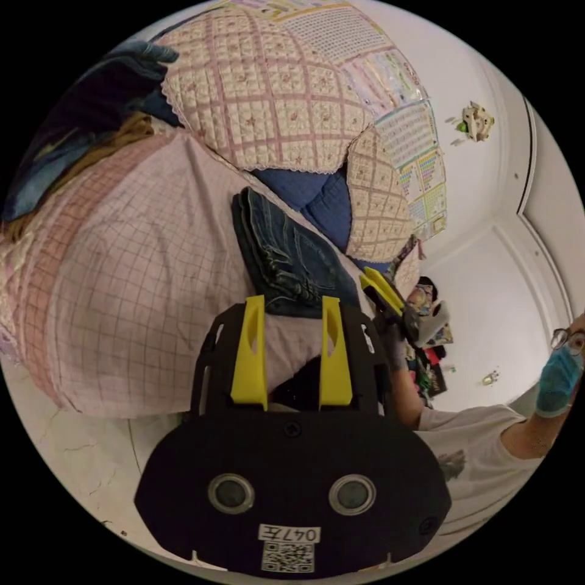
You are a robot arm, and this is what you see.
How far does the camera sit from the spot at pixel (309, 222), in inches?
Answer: 60.9 inches
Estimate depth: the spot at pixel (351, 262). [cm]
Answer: 212.6 centimetres
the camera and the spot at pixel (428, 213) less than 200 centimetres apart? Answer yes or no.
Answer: no
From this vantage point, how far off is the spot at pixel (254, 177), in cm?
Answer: 104.9 centimetres
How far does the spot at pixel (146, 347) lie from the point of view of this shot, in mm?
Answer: 261 millimetres
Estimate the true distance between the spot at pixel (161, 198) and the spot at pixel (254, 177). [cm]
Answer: 88.2 centimetres
